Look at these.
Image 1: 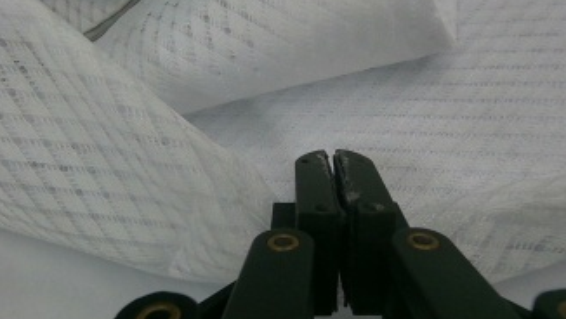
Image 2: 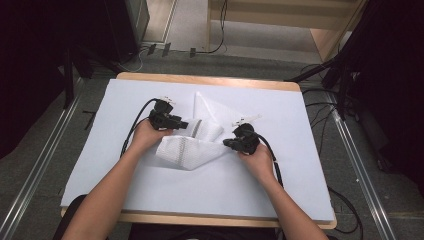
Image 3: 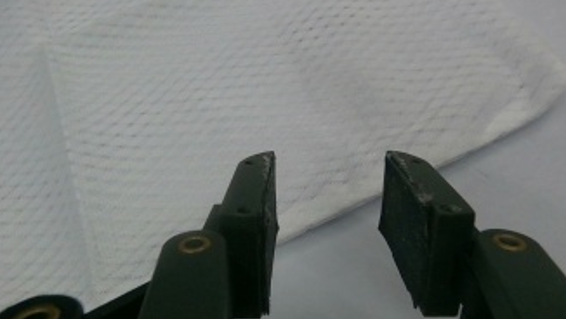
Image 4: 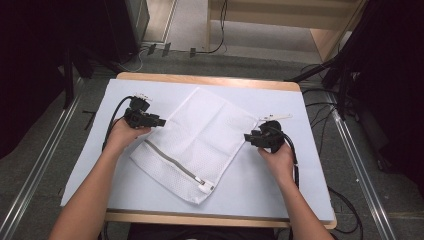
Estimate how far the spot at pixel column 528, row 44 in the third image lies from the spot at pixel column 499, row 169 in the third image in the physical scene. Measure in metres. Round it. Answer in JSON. {"estimate_m": 0.06}
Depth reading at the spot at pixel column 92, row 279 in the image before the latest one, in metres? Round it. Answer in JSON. {"estimate_m": 0.15}
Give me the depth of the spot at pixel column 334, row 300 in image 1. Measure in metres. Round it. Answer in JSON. {"estimate_m": 0.08}
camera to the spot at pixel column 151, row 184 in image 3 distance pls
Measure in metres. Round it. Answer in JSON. {"estimate_m": 0.16}
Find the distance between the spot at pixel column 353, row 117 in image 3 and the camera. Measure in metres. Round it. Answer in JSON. {"estimate_m": 0.16}
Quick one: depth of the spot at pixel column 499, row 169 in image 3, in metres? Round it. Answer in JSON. {"estimate_m": 0.14}
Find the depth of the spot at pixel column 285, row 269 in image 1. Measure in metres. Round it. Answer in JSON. {"estimate_m": 0.06}
